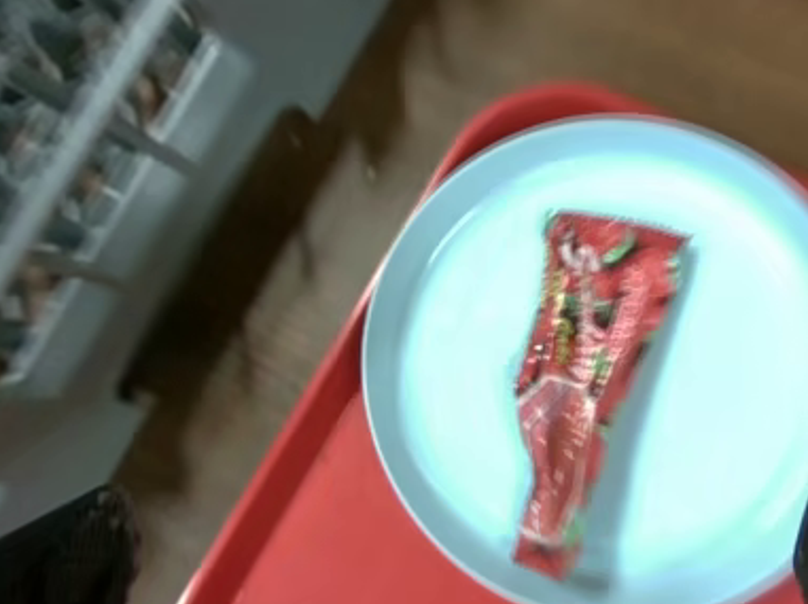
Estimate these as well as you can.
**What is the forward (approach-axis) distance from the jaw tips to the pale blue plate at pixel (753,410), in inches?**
5.4 in.

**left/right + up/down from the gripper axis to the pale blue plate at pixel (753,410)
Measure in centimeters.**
Right: 10.5 cm / down: 8.0 cm.

